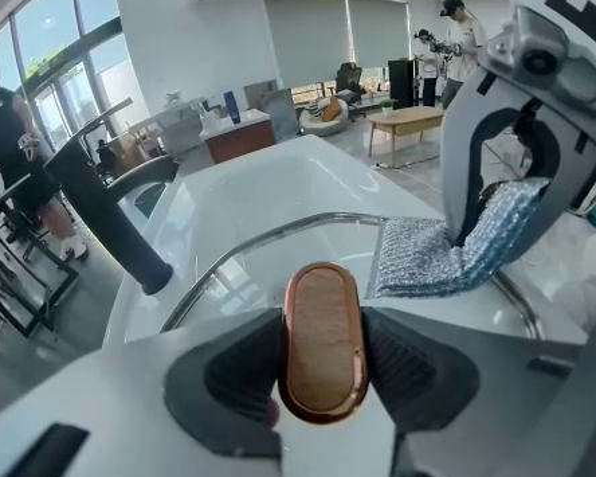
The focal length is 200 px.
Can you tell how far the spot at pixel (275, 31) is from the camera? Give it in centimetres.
243.5 cm
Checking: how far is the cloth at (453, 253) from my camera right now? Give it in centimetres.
10.0 cm
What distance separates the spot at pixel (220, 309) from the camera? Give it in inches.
7.6 in
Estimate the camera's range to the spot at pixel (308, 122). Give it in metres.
3.100 m
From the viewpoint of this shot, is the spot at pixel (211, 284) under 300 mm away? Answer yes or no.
yes
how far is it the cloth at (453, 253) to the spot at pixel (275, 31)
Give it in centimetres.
433.9 cm
